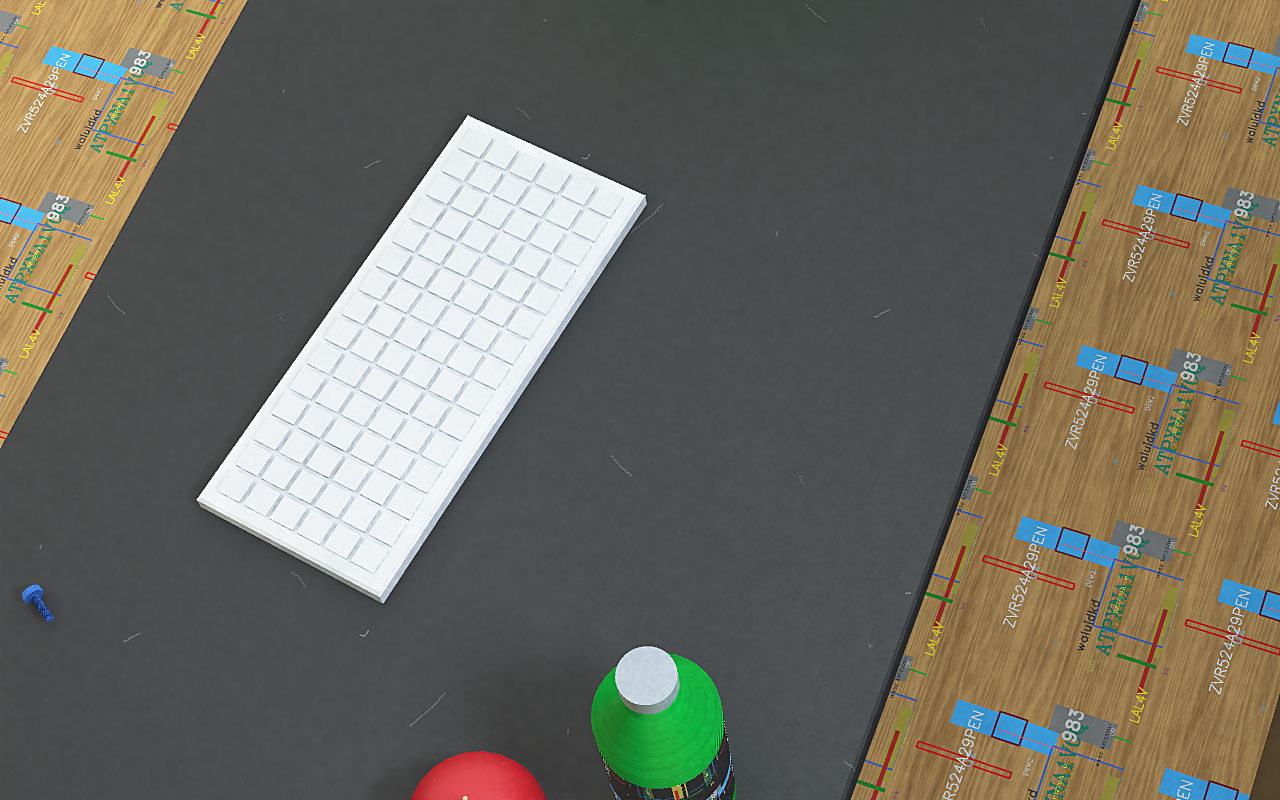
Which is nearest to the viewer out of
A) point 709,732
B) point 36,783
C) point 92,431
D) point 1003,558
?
point 709,732

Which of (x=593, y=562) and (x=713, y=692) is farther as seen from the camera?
(x=593, y=562)

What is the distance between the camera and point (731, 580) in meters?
1.362

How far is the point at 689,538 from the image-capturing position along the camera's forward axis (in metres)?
1.377

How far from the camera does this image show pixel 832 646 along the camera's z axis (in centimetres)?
133.9

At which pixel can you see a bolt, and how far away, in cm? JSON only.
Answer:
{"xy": [35, 598], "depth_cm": 139.0}

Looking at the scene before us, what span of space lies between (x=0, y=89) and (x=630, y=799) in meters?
1.457

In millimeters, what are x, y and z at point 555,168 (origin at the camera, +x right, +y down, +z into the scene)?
(-52, -143, 1479)

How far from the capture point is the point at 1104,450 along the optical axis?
213.6cm

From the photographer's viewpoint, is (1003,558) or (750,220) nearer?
(750,220)

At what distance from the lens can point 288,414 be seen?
141.9cm

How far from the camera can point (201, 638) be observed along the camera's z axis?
54.21 inches

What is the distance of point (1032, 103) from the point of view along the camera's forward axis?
4.884 feet

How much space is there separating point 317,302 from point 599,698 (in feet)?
1.277

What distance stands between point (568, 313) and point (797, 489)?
178 millimetres

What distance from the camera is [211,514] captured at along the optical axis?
55.60 inches

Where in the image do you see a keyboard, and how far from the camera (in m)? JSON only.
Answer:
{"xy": [422, 357], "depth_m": 1.431}

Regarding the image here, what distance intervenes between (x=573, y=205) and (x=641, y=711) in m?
0.416

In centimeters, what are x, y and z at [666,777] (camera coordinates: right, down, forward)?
(1.3, 18.7, 118.4)
